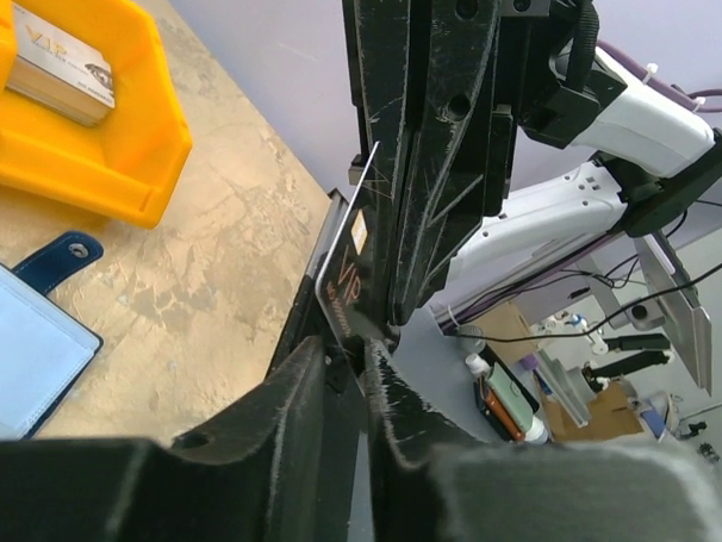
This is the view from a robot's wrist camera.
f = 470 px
**Question:** Range to point (141, 118)? I need it in meters. Number only.
**Answer:** 0.343

**Question:** How far from the camera would you say point (421, 340) is? I need it in meters. Number only.
**Answer:** 0.715

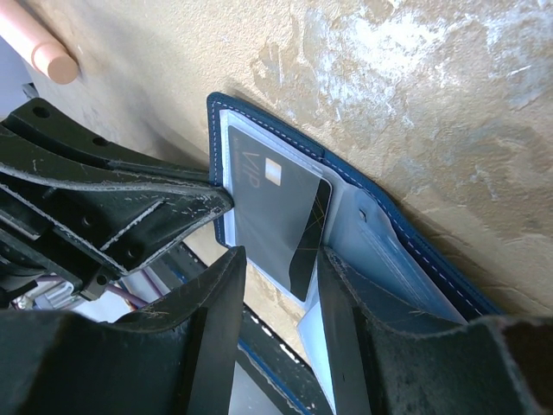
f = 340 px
**Question:** Range to point (247, 95)? I need it in meters. Number only.
**Answer:** 0.140

**Question:** How far from the camera would you say point (57, 290) is? I need it in meters. Number only.
**Answer:** 0.660

